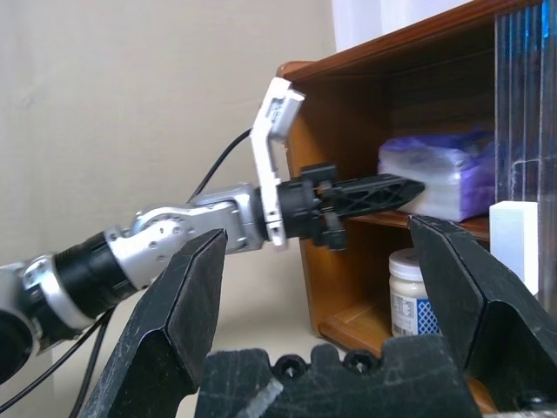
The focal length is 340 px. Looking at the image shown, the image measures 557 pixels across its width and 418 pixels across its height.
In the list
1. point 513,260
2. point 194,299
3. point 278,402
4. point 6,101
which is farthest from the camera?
point 6,101

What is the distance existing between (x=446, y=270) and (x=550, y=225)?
17.1cm

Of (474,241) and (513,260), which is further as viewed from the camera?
(513,260)

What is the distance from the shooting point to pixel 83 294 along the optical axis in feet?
0.798

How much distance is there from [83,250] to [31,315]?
0.054m

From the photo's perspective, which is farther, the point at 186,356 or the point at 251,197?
the point at 251,197

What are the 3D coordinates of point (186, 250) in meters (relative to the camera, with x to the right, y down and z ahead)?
(-0.024, 0.011, 0.092)

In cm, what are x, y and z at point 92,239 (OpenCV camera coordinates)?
(-14.2, 2.3, 25.9)

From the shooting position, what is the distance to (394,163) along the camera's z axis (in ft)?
0.934

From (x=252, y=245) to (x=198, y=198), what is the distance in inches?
2.28

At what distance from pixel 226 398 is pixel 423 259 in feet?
0.229

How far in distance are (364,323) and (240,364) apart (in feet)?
1.188

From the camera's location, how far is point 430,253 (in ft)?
0.306

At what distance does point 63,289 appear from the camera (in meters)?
0.239

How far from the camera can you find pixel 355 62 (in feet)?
0.930

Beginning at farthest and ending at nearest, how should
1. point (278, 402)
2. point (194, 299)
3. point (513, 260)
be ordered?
point (513, 260)
point (194, 299)
point (278, 402)

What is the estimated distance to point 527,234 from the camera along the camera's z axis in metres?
0.197

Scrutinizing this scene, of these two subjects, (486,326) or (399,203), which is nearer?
(486,326)

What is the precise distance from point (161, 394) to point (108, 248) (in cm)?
20.7

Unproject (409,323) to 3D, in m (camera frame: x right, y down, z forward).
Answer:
(0.126, 0.108, 0.321)

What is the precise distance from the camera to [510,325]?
6.4 cm

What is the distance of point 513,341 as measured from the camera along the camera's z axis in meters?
0.064

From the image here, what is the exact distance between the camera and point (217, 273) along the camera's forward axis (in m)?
0.100
